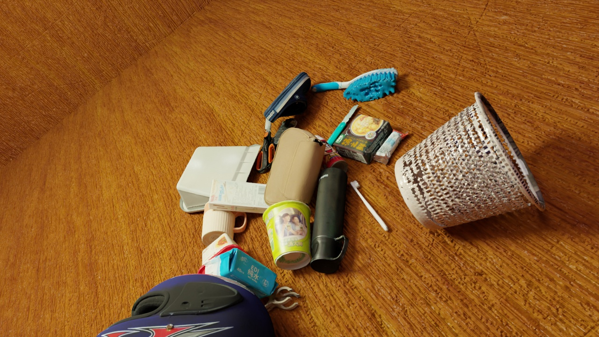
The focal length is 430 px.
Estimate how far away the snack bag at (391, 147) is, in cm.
102.9
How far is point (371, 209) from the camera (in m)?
0.94
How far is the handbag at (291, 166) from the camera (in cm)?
105.3
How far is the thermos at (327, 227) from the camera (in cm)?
93.9
